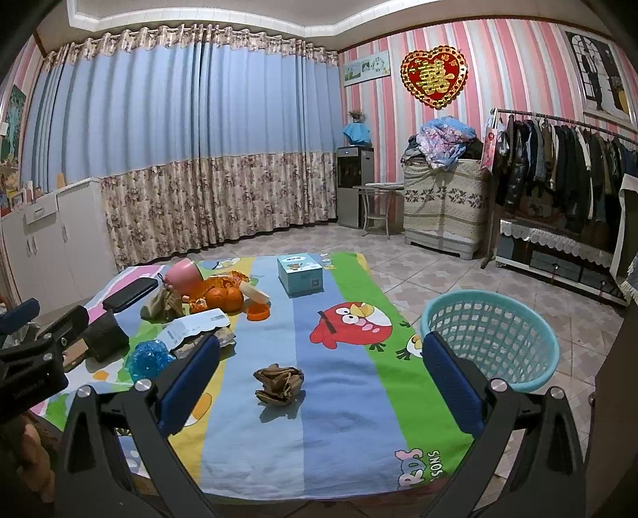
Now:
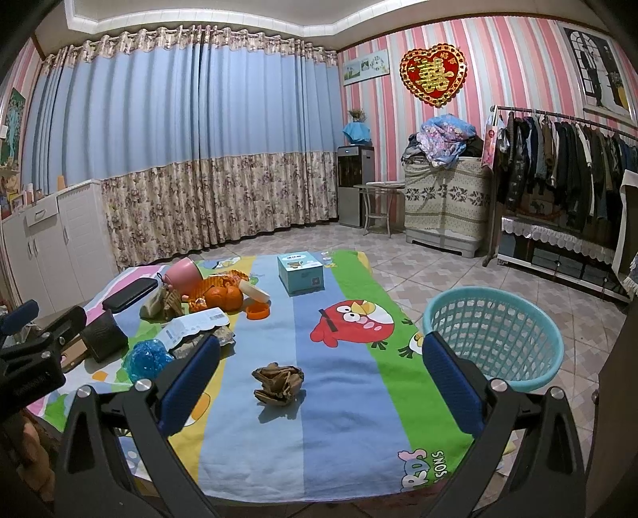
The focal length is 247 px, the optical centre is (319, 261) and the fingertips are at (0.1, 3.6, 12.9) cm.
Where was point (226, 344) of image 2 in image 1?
[227, 344]
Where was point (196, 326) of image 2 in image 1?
[197, 327]
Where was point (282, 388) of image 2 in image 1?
[283, 388]
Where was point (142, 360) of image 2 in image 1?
[144, 360]
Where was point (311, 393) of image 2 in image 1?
[310, 394]
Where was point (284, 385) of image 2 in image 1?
[284, 386]
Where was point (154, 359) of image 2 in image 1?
[156, 359]
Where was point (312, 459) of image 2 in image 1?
[311, 458]
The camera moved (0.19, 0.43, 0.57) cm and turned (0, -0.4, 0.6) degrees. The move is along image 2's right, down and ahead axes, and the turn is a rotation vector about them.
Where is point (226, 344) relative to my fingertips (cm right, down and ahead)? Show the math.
In image 1: (227, 344)
Lens distortion: small
Without the rotation = (227, 344) rotated by (0, 0.4, -0.6) degrees = (230, 345)
Disparity in x = 230 - 226 = 4 px, too small to triangulate
Estimated depth: about 30.1 cm
Right of the camera: about -12.6 cm
Down from the camera: about 11.1 cm
Offset = (right, down, depth) - fingertips = (-12.6, 11.1, 30.1) - (0.1, 3.6, 12.9) = (-12.7, 7.5, 17.2) cm
Would the fingertips close on that exact spot? no
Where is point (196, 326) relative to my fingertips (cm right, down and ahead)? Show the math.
In image 1: (197, 327)
Lens distortion: too large to triangulate
Estimated depth: about 31.8 cm
Right of the camera: about -18.0 cm
Down from the camera: about 9.5 cm
Offset = (right, down, depth) - fingertips = (-18.0, 9.5, 31.8) - (0.1, 3.6, 12.9) = (-18.1, 5.9, 18.9) cm
Would the fingertips close on that exact spot? no
